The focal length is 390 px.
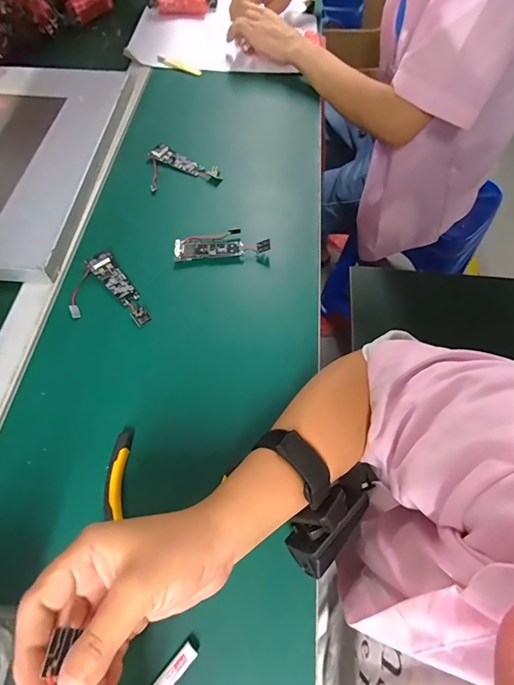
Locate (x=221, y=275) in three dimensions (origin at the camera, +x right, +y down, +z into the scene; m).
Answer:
(-0.043, -0.081, 0.467)

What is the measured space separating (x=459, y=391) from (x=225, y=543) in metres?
0.167

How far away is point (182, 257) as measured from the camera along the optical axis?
45.9 centimetres

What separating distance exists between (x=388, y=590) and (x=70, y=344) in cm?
36.3

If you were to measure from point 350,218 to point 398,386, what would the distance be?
70.8 cm

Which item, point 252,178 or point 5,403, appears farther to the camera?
point 252,178

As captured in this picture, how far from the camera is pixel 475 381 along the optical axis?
0.754 feet

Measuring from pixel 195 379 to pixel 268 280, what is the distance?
147 mm

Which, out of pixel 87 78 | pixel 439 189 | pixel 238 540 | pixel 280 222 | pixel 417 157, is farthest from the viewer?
pixel 439 189

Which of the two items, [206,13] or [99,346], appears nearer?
[99,346]

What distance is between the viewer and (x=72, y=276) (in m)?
0.447

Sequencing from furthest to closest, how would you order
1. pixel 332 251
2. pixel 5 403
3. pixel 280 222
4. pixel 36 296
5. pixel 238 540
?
pixel 332 251, pixel 280 222, pixel 36 296, pixel 5 403, pixel 238 540

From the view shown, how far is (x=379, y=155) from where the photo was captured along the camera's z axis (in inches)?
30.23

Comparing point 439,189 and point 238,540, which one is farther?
point 439,189

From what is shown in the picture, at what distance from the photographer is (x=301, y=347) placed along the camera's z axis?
467 millimetres

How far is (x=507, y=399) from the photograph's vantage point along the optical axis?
20.7 centimetres

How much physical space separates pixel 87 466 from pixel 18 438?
0.068 metres

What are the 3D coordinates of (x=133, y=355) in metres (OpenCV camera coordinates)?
(-0.138, 0.014, 0.429)

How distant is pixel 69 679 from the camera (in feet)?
0.577

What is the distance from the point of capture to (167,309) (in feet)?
1.486

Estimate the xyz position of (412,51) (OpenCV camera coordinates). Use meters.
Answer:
(0.226, -0.422, 0.560)

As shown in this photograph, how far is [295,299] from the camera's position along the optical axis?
1.518 feet

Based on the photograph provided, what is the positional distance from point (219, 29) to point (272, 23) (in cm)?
17.9
